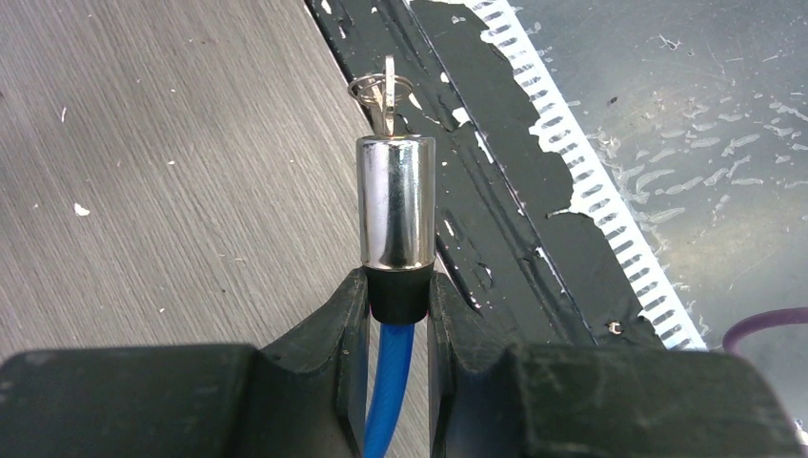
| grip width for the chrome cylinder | 0.9 inches |
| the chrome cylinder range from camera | 4.6 inches |
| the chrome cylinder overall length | 1.5 inches |
